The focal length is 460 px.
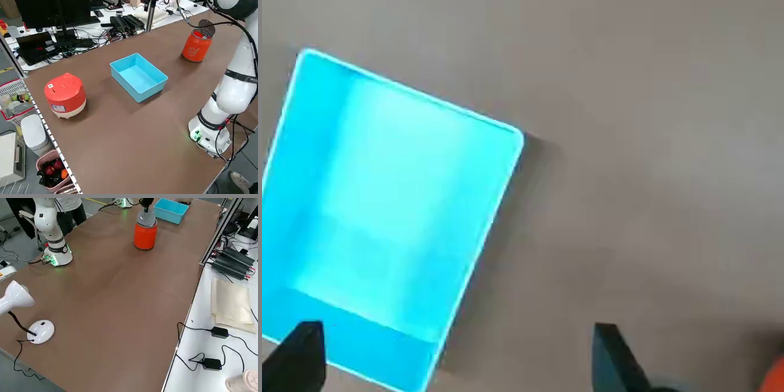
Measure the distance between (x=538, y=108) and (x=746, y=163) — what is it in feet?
0.83

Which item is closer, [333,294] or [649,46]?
[649,46]

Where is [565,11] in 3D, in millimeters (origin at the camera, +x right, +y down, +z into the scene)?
(48, -212, 519)

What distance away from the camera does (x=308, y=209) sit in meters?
0.56

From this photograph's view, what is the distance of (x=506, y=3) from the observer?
1.693 ft

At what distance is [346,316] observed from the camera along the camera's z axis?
57.7cm

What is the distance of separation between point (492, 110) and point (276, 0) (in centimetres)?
29.1

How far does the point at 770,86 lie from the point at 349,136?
0.50 meters

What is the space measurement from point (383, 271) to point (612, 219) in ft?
0.97

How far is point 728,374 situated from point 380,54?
0.59 metres

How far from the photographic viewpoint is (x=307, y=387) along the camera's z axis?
0.411 ft

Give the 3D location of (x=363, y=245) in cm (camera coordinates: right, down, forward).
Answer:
(-20.5, 6.4, 57.1)

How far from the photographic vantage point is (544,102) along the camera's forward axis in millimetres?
538

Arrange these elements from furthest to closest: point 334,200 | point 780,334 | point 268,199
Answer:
point 780,334 > point 334,200 > point 268,199

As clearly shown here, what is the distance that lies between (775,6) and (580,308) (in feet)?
1.36

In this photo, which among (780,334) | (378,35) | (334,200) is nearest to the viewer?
(378,35)

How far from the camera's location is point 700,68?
53.3 cm

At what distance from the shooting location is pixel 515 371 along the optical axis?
607mm

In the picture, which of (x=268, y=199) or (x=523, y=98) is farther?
(x=523, y=98)

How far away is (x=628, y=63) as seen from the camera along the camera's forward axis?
531 mm

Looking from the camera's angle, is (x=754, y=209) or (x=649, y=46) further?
(x=754, y=209)

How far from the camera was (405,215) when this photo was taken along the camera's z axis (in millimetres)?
564

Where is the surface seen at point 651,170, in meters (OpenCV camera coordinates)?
(0.153, -0.031, 0.556)
